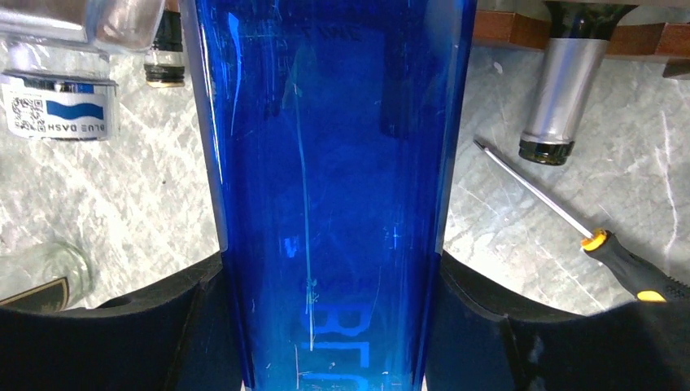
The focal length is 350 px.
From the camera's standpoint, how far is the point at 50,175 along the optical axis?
1.316ft

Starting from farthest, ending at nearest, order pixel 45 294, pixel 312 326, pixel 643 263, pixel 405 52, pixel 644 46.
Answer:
pixel 45 294
pixel 643 263
pixel 644 46
pixel 312 326
pixel 405 52

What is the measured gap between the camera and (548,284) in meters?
0.256

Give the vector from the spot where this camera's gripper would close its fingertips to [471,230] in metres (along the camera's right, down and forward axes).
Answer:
(0.096, 0.009, 0.116)

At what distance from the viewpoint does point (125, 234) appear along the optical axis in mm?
384

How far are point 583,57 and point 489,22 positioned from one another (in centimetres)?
5.2

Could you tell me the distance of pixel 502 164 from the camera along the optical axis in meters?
0.243

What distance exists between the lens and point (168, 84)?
0.919ft

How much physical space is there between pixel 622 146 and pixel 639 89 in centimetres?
3.5

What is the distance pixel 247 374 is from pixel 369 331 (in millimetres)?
42

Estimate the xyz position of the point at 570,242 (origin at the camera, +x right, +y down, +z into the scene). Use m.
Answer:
(0.154, 0.034, 0.245)

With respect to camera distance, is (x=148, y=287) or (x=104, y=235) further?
(x=104, y=235)

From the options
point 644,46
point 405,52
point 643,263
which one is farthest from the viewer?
point 643,263

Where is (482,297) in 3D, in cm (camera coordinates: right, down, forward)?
(2.9, 2.3, 7.8)

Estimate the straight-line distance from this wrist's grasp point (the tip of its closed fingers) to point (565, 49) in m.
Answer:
0.154

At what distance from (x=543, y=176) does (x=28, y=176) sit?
1.779 ft

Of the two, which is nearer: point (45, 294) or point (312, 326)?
point (312, 326)

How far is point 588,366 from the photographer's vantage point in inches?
1.59

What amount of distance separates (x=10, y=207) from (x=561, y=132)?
59.8cm

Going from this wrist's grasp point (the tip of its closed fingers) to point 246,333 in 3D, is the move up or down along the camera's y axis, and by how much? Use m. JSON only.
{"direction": "down", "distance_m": 0.022}

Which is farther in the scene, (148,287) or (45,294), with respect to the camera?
(45,294)

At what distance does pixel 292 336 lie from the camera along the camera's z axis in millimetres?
102

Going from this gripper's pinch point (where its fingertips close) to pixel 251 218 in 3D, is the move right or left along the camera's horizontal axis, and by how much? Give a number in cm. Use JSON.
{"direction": "left", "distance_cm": 1.9}

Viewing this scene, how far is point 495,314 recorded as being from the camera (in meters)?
0.064

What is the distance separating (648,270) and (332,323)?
0.732ft

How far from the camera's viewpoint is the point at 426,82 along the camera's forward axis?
0.079 metres

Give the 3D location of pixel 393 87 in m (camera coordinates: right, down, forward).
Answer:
(0.009, -0.024, 0.078)
